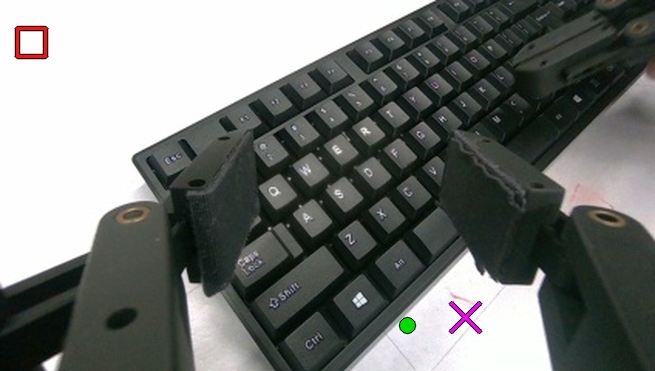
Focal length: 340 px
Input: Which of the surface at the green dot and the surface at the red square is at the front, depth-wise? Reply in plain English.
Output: The surface at the green dot and the surface at the red square differ in depth, and the closer of them is the surface at the green dot.
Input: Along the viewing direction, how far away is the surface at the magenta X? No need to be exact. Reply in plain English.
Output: The estimated depth of the surface at the magenta X from the camera is 157 millimetres.
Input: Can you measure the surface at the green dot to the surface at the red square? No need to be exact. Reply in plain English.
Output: The surface at the red square lies at a distance from the surface at the green dot of about 253 millimetres.
